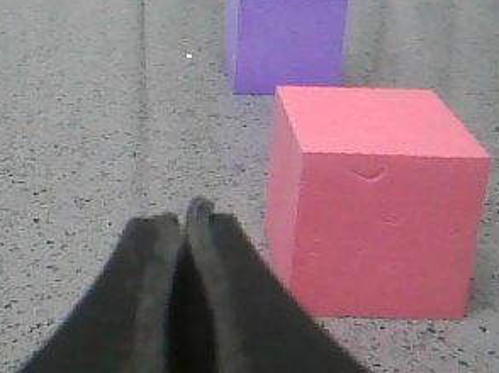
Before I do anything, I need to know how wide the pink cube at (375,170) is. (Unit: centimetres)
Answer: ~7.5 cm
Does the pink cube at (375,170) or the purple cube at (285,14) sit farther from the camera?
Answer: The purple cube
